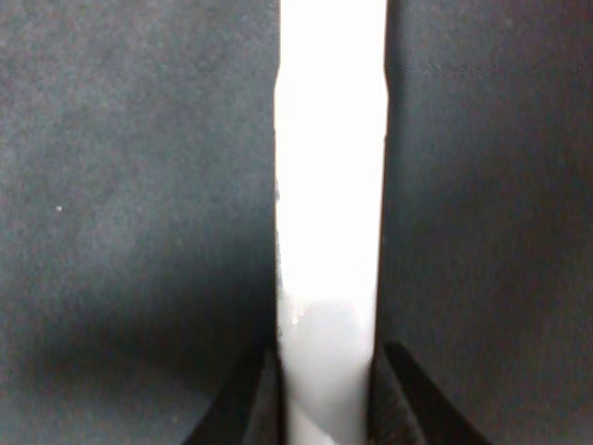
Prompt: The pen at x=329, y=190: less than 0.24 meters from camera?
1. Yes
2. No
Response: 1

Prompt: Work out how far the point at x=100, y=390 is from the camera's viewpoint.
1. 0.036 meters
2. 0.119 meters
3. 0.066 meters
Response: 2

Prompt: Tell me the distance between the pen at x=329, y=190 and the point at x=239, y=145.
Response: 0.018 meters.

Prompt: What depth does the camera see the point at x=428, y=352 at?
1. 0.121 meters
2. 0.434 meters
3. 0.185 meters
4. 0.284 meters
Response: 1

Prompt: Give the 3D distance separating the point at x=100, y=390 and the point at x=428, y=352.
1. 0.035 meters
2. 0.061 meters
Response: 2

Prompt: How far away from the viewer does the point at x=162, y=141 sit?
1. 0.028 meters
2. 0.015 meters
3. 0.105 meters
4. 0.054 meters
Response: 3

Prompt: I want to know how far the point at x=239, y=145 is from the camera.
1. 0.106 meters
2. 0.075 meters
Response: 1

